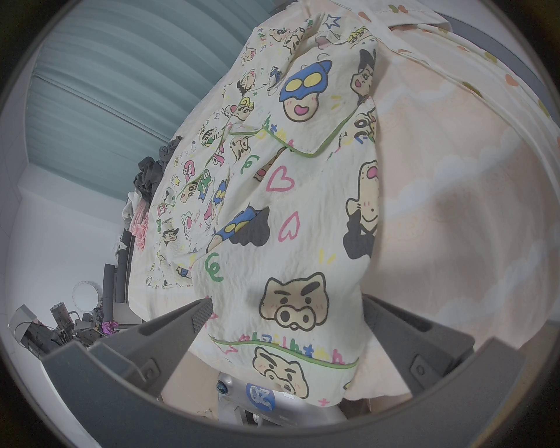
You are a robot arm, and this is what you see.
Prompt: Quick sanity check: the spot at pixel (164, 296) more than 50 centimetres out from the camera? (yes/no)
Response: no

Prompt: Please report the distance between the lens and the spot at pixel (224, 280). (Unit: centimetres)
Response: About 11.1 centimetres.

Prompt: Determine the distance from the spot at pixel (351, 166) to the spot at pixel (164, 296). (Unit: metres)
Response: It's about 0.392 metres.

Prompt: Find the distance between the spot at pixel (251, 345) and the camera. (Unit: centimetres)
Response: The camera is 9.5 centimetres from the spot at pixel (251, 345).

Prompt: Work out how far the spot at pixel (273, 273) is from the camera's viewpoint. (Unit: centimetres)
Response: Around 10.2 centimetres.

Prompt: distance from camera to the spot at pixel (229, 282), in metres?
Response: Depth: 0.111 metres.

